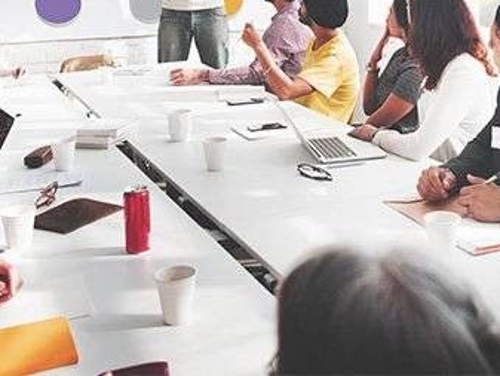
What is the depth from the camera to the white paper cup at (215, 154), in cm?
285.2
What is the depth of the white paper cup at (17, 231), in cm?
214.5
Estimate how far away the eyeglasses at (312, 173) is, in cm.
278.1
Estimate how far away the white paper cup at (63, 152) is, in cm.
286.8
